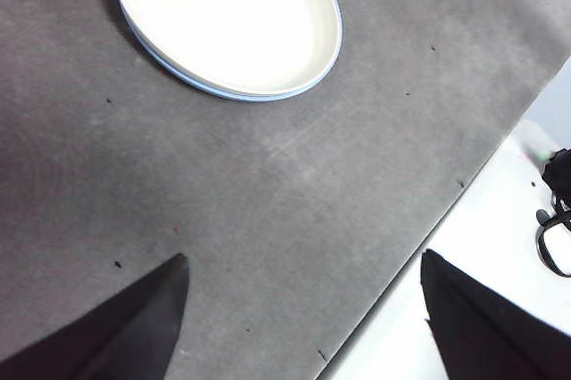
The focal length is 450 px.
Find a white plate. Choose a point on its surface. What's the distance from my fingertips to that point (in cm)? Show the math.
Where the fingertips would meet: at (309, 264), depth ≈ 12.3 cm
White plate: at (225, 3), depth ≈ 41.5 cm
Ahead = object depth - fingertip depth = 41.5 - 12.3 = 29.2 cm
Right of the fingertips ≈ -7.5 cm
Down from the fingertips ≈ -17.0 cm
Total distance = √(ahead² + right² + down²) = √(29.2² + (-7.5)² + (-17.0)²) = 34.6 cm
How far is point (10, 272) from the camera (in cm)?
27.5
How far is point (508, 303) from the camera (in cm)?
9.2
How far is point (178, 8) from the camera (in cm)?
38.8
